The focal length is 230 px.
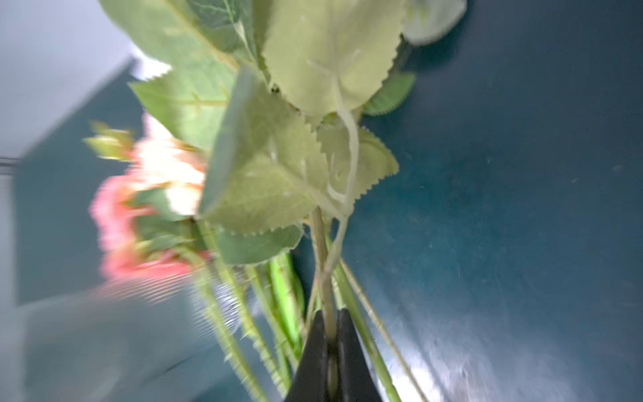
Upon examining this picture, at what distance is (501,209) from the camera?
0.154 metres

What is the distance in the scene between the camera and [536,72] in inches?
5.93

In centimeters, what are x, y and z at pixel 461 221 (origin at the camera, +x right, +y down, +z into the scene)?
(9.8, 1.6, 16.3)

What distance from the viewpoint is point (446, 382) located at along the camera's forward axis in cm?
16.1

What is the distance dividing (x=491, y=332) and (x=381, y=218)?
10.0cm

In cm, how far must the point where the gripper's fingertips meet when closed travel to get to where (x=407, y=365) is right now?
11.8

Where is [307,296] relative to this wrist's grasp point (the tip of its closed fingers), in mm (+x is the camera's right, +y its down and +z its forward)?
(-17, 33, 111)

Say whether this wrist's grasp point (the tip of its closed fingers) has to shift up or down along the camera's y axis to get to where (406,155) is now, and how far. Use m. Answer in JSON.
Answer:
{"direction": "up", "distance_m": 0.082}

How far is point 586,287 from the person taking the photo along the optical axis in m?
0.135

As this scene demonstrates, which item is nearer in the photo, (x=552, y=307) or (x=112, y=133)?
(x=552, y=307)

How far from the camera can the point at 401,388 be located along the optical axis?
171 mm

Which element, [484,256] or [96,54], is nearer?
[484,256]

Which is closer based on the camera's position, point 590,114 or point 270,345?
point 590,114

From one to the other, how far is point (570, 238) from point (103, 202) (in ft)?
1.175

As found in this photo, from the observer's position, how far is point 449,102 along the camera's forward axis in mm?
170

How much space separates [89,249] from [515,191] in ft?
1.853

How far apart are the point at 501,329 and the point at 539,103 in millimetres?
143

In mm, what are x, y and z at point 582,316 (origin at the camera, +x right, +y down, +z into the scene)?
(155, 67, 135)

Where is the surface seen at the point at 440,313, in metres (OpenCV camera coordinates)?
(0.084, 0.078, 0.165)

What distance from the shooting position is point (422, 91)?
17.8 centimetres

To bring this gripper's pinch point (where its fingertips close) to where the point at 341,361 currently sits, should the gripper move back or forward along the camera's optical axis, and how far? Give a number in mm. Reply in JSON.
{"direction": "back", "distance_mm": 27}

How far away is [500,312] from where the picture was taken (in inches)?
5.93

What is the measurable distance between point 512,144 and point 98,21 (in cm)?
53.5

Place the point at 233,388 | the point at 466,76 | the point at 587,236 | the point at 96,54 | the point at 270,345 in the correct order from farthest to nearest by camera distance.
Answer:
the point at 96,54, the point at 233,388, the point at 270,345, the point at 466,76, the point at 587,236

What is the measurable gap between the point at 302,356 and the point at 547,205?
0.564ft

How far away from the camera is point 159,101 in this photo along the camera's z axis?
125 mm

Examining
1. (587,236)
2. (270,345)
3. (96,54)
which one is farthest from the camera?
(96,54)
